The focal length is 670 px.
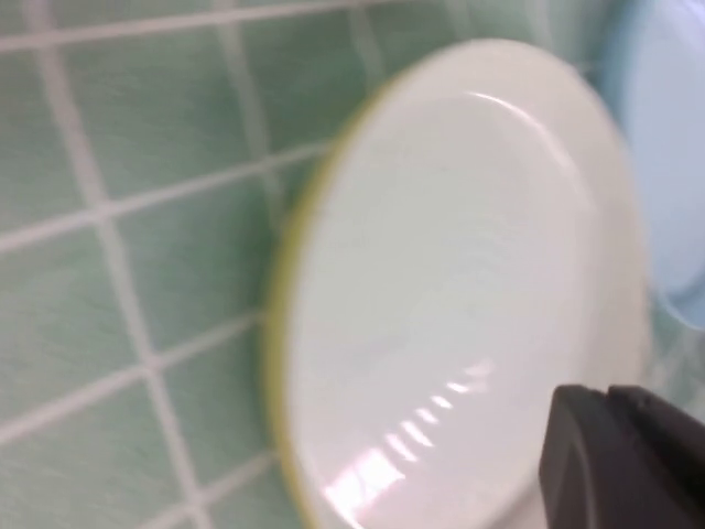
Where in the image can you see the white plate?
[462,287]

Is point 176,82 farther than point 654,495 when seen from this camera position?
Yes

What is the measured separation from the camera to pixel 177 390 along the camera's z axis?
0.614 feet

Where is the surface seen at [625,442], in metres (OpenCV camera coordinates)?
(0.038, 0.023, 0.092)

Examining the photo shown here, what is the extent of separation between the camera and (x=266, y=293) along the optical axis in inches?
8.06

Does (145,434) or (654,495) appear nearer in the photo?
(654,495)

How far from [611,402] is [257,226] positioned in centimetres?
12.1

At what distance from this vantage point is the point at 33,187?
0.526 feet

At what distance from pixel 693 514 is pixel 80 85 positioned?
6.21 inches

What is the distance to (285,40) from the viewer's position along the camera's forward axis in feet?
0.66

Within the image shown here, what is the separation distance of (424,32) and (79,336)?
0.15 m

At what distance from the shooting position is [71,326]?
0.550 feet

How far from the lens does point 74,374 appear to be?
0.558 ft

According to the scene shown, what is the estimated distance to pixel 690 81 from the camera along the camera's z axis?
0.34 metres

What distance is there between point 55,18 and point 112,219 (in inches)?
1.97

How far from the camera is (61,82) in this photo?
0.537ft

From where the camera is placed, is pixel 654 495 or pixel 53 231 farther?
pixel 53 231

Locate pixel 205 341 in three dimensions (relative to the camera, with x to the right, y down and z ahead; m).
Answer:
(-0.040, 0.019, 0.191)
